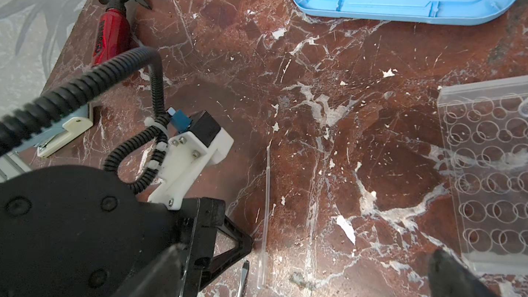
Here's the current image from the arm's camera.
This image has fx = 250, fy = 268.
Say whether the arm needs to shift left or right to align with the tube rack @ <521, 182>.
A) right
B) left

A

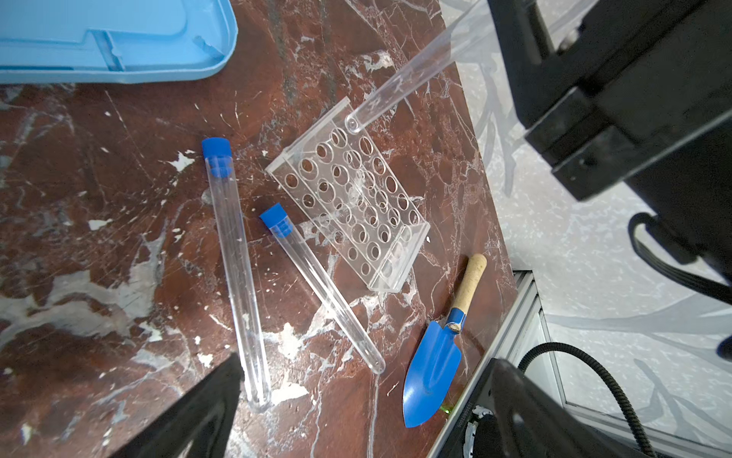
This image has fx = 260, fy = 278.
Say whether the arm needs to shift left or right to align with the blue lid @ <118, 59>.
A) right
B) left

B

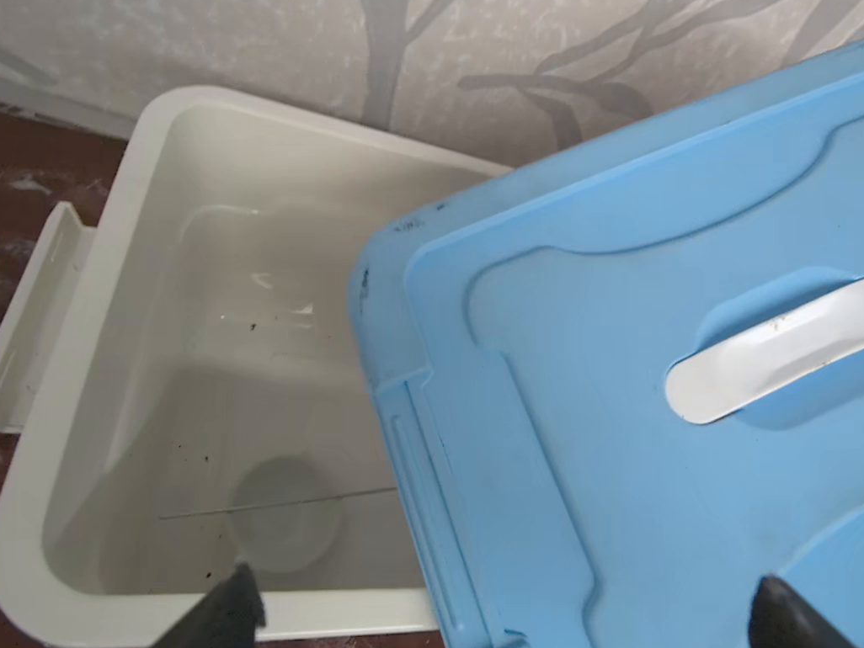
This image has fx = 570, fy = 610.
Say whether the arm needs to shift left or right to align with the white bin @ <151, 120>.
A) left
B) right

A

